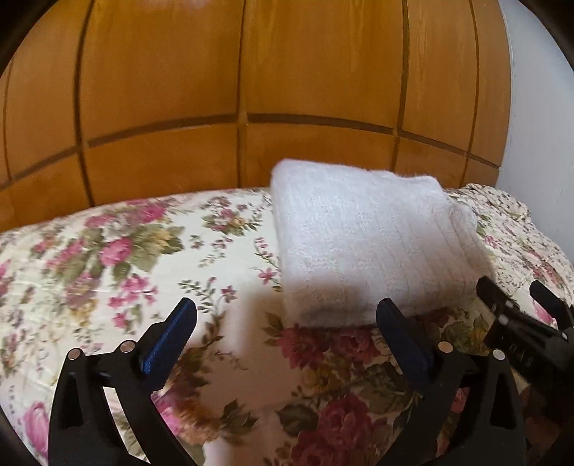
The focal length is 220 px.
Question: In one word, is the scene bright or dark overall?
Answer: Bright

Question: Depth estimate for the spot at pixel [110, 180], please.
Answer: Measured from the camera, the spot at pixel [110, 180] is 14.8 in away.

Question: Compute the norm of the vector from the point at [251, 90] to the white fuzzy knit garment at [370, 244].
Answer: The segment joining the point at [251, 90] and the white fuzzy knit garment at [370, 244] has a length of 15.1 in.

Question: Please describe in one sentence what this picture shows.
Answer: A folded, pale, fuzzy piece of fabric lies on a floral cover in front of brown wooden panels, with black gripper fingers visible along the lower edge.

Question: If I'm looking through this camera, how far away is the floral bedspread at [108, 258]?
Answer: Looking through the camera, the floral bedspread at [108, 258] is about 8.3 in away.

